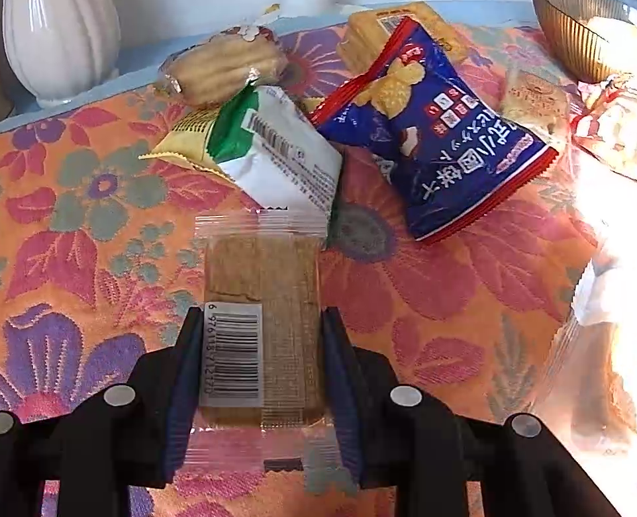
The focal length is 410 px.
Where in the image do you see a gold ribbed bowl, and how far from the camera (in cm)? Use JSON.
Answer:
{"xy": [587, 40], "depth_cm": 24.7}

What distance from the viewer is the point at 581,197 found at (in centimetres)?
21.7

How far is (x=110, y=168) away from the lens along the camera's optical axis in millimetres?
206

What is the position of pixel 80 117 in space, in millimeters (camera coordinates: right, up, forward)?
(-158, 93, 228)

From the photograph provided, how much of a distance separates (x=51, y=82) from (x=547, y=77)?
42.6cm

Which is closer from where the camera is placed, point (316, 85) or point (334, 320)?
point (334, 320)

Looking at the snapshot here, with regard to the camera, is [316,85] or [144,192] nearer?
[144,192]

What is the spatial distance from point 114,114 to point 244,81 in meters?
0.103

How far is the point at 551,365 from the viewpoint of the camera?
5.98 inches

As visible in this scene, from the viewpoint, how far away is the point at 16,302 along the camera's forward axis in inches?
5.85

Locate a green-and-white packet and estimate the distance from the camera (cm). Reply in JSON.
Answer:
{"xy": [285, 159], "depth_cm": 16.6}

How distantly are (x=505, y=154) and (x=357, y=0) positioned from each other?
1.105ft

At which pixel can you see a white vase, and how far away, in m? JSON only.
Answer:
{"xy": [57, 6], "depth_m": 0.193}

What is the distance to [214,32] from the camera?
0.356 meters

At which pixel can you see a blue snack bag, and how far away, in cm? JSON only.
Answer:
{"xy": [441, 139], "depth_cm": 17.9}

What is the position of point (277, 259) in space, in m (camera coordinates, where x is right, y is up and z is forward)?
(-0.013, 0.000, 0.129)

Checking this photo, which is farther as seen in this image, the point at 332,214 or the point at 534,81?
the point at 534,81

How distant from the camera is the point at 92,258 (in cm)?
16.8

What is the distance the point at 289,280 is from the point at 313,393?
0.036m

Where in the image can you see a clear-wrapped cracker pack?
[263, 312]

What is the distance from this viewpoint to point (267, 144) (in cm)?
15.9

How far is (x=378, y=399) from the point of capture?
0.084 meters
